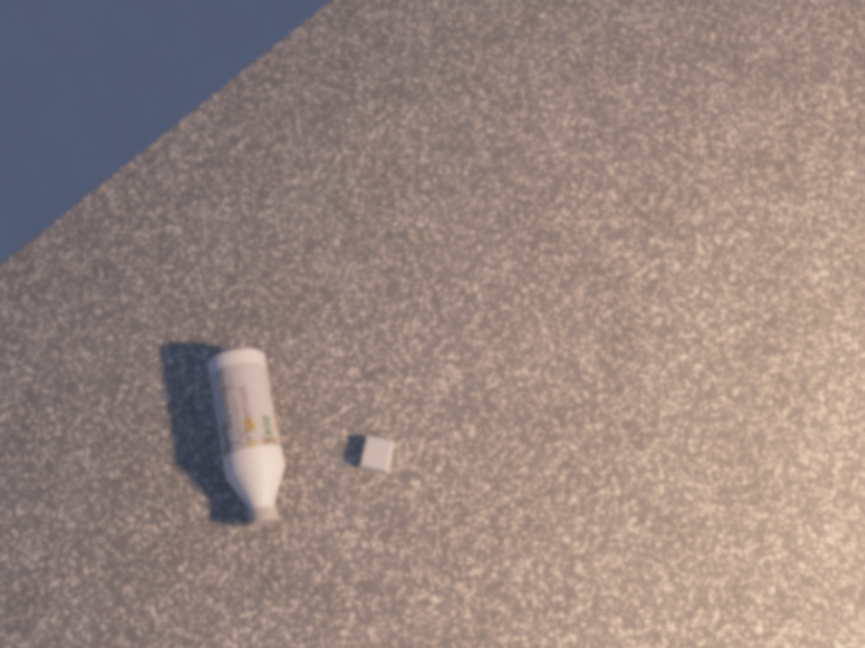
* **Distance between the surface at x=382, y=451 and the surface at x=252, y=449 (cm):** 13.6
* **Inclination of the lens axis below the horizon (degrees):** 69
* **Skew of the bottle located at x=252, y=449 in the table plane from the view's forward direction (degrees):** 11
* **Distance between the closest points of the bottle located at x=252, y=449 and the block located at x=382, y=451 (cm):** 7.8
